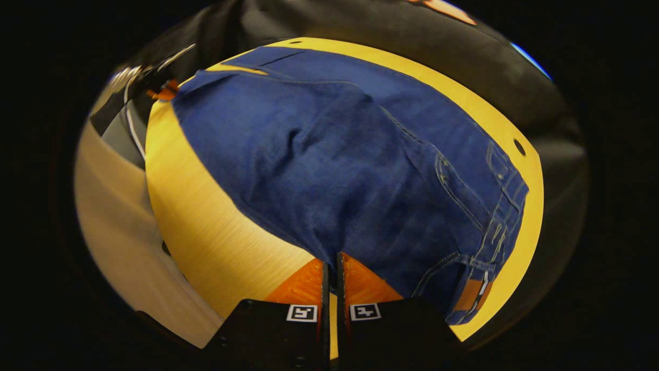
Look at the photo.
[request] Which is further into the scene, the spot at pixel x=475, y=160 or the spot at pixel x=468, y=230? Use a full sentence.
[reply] When the spot at pixel x=475, y=160 and the spot at pixel x=468, y=230 are compared by camera distance, the farther is the spot at pixel x=475, y=160.
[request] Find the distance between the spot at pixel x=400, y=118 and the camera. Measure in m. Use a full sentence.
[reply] The camera sees the spot at pixel x=400, y=118 at a depth of 0.196 m.
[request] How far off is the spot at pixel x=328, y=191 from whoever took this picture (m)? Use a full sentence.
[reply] Looking through the camera, the spot at pixel x=328, y=191 is about 0.159 m away.
